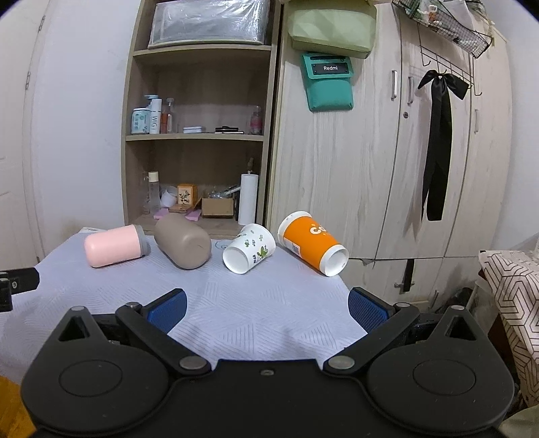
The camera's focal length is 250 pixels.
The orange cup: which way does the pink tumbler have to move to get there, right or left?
right
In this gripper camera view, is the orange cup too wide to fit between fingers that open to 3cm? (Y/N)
Y
